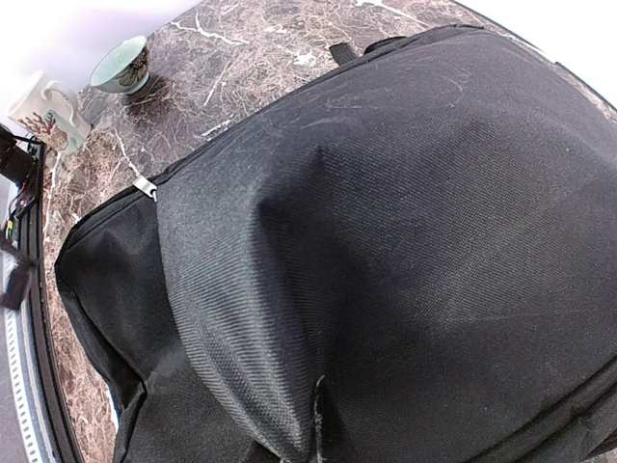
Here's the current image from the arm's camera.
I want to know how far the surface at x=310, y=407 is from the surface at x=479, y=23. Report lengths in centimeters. 47.7 centimetres
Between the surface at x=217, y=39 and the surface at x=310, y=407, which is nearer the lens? the surface at x=310, y=407
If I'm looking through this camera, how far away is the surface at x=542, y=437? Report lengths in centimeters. 11.1 centimetres
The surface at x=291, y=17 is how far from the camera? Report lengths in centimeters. 43.8 centimetres
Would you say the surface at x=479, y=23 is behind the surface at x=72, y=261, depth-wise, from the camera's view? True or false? true
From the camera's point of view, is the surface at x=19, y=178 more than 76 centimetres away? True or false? false
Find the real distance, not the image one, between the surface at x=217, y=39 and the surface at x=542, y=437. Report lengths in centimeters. 60.9 centimetres
